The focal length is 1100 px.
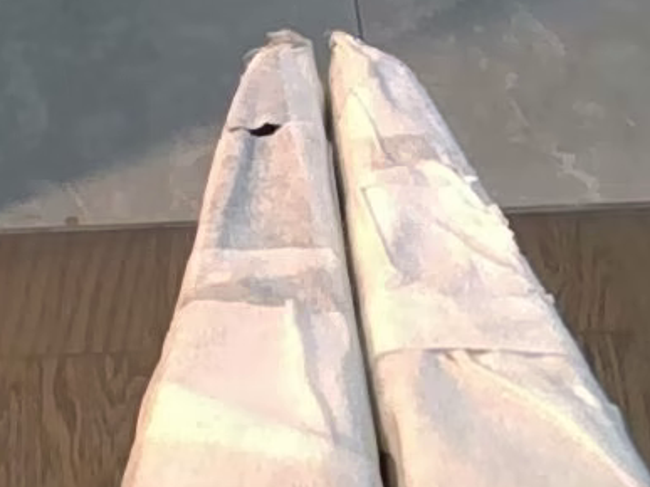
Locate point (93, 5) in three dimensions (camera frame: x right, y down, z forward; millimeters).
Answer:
(-244, -250, 1126)

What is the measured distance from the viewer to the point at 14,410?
83.4cm

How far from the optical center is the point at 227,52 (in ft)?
3.533

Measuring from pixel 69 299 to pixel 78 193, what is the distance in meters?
0.114

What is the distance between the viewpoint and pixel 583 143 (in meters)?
1.024

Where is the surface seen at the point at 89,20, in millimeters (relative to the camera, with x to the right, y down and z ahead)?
(-245, -232, 1114)

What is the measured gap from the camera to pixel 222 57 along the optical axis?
1.075 m

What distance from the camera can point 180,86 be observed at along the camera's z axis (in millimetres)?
1056

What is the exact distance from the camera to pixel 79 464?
81.0 centimetres

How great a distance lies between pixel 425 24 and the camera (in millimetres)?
1123

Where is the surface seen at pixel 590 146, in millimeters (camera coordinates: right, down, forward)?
(240, -90, 1021)

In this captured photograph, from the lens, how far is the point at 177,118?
1.030 metres

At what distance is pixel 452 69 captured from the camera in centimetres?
107.8
